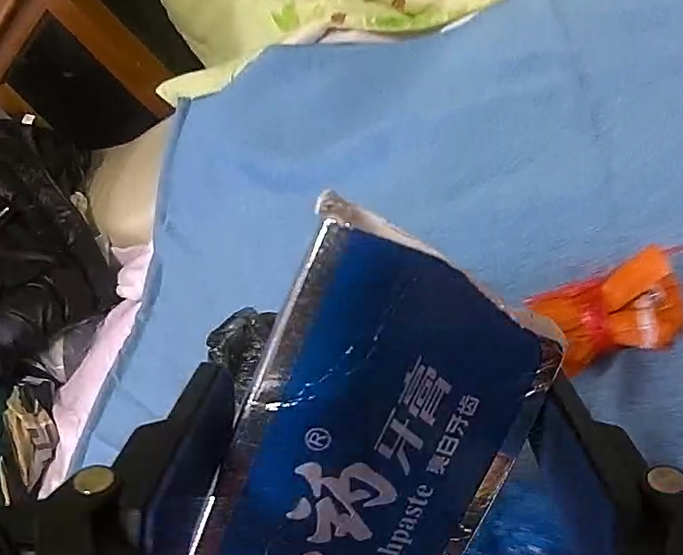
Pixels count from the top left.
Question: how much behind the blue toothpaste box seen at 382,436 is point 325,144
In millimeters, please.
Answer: 412mm

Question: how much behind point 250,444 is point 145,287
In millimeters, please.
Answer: 525mm

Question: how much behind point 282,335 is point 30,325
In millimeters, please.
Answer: 556mm

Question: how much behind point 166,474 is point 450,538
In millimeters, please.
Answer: 30mm

